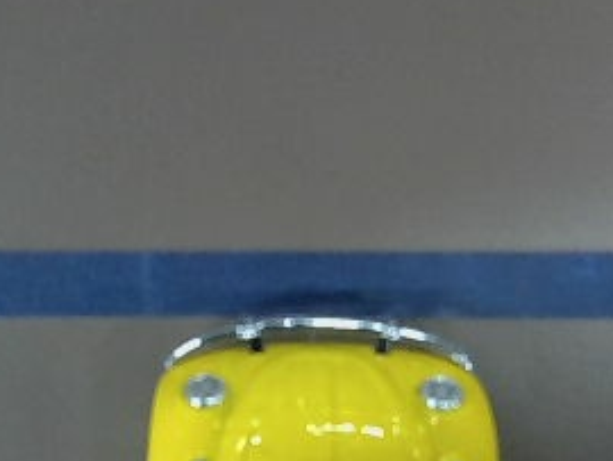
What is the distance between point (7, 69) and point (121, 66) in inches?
0.64

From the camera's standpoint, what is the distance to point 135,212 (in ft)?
0.506

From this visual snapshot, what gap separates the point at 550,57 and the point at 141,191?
62 millimetres

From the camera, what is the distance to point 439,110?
0.156 meters

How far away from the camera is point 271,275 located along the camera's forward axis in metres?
0.157

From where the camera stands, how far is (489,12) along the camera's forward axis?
155mm

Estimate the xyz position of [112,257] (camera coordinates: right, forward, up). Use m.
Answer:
(-0.029, 0.155, -0.004)

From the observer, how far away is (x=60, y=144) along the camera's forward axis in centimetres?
15.2

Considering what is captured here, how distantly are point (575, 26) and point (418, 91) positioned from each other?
0.078ft

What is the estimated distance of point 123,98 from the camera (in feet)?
0.500

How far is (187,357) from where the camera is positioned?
14.4 centimetres

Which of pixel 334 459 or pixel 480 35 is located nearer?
pixel 334 459

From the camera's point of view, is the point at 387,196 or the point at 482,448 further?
the point at 387,196

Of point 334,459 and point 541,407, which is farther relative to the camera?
point 541,407

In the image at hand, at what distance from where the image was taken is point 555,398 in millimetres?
162

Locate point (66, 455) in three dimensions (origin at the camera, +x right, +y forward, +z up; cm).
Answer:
(-3.7, 15.8, -3.5)

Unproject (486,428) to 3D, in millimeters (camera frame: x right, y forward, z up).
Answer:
(24, 137, -26)

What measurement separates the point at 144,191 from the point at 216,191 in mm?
11

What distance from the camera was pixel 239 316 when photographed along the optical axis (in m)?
0.157

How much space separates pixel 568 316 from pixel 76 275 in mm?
74
